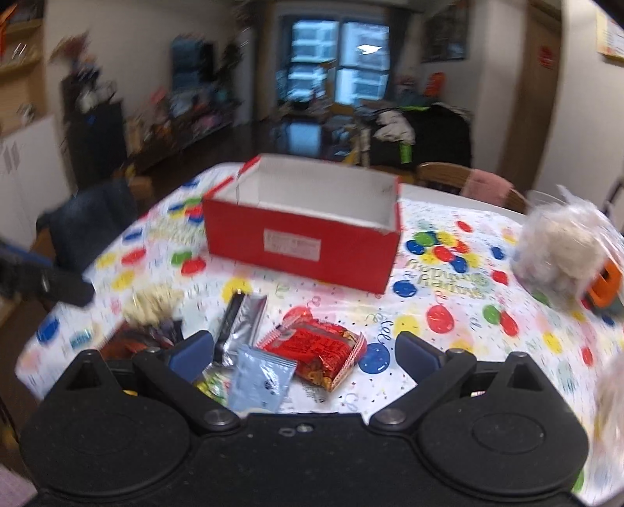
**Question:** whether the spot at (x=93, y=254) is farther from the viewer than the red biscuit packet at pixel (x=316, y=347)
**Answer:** yes

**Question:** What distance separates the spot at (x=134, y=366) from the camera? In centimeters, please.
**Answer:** 7.6 centimeters

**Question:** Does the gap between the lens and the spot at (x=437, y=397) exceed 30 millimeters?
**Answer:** yes

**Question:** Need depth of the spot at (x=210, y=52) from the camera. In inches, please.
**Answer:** 129.2 inches

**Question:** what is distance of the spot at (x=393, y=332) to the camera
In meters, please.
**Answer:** 0.356 meters

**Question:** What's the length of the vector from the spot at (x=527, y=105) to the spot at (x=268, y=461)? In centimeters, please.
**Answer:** 263.5 centimeters

